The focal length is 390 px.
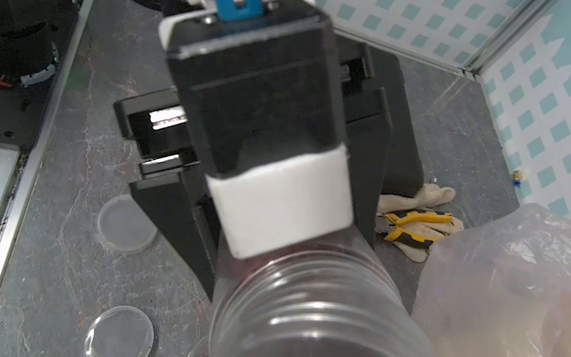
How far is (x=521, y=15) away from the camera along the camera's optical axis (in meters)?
0.747

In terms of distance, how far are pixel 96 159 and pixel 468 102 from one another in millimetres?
659

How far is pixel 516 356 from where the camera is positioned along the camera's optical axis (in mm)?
185

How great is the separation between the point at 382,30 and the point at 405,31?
1.94 inches

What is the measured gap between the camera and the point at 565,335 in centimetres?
20.0

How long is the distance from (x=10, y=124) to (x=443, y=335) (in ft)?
1.423

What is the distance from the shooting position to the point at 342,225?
96mm

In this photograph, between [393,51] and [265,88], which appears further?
[393,51]

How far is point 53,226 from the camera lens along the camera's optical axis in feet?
1.283

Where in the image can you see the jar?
(306, 309)

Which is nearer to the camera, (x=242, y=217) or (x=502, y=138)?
(x=242, y=217)

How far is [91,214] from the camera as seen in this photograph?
1.339 feet

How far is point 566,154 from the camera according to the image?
0.641m

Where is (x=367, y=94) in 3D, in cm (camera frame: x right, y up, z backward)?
(3.4, 3.1, -15.4)

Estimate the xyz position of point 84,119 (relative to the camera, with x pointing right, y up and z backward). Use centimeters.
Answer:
(-21.6, 6.0, -45.3)

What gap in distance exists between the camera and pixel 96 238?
39.9cm

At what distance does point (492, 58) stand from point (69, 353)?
0.888 m

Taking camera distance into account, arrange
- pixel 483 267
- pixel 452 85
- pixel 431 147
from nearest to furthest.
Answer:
pixel 483 267, pixel 431 147, pixel 452 85
